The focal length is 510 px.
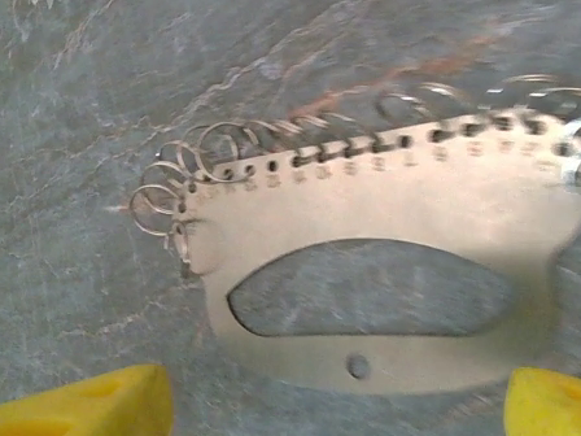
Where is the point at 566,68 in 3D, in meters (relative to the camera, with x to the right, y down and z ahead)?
(0.077, -0.042, 0.133)

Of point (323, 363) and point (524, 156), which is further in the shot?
point (323, 363)

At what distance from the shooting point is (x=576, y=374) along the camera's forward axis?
0.132 m

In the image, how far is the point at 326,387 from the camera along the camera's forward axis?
0.175 metres

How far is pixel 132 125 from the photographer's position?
227mm

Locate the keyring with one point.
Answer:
(397, 204)

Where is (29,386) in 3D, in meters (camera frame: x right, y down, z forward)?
(-0.129, 0.083, 0.267)

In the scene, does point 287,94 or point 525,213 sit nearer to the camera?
point 525,213

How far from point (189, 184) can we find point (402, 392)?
0.372 feet

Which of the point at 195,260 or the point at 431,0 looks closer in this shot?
the point at 431,0

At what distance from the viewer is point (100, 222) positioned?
0.238 meters

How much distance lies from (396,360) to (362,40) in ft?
0.346

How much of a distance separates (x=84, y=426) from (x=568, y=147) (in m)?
0.130

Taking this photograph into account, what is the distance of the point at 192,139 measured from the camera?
0.208 metres

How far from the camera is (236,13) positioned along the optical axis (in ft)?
0.643

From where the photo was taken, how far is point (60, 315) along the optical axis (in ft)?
0.832

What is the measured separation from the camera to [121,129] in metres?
0.231

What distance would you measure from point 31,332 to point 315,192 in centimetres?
17.7
